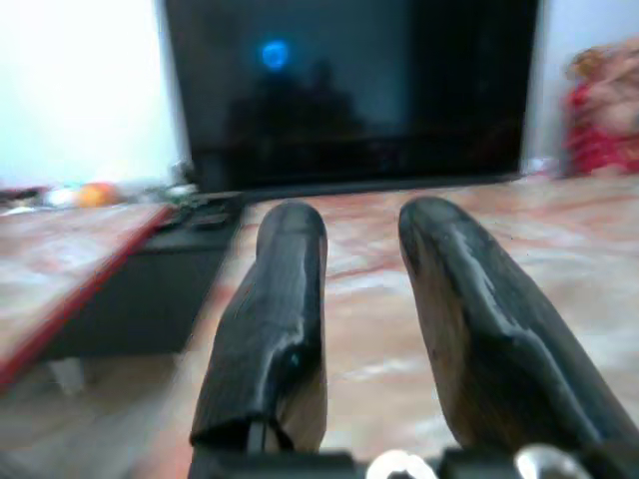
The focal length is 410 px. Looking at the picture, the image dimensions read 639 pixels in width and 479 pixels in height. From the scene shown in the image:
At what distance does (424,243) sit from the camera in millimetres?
84

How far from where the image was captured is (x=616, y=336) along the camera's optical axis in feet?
1.140

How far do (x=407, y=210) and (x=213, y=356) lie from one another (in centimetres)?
5.6

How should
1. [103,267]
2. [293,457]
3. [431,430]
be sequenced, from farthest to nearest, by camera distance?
[103,267], [431,430], [293,457]

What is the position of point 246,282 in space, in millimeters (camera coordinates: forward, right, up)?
(75, -13, -9)

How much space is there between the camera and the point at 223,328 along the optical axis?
71mm

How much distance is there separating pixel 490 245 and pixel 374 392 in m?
0.267

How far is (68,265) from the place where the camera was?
60.6 centimetres

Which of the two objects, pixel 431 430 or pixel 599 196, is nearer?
pixel 431 430

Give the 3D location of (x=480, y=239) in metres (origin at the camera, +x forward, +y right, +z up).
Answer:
(0.075, 0.030, -0.001)

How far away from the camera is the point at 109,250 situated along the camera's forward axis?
660 mm

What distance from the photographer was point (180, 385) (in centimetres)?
34.0

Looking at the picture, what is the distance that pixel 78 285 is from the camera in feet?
1.796

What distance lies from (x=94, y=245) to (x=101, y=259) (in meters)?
0.081

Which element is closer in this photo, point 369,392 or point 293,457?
point 293,457

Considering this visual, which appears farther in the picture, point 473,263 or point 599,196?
point 599,196

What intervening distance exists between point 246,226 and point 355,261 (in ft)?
0.941

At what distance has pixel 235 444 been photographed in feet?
0.207

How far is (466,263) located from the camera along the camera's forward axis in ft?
0.228

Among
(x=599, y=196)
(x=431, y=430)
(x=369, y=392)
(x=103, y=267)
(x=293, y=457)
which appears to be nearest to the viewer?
(x=293, y=457)

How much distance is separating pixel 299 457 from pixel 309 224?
47mm

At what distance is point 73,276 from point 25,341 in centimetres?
13.8

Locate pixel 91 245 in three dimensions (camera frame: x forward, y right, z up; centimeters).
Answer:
(68.8, -38.7, -2.2)
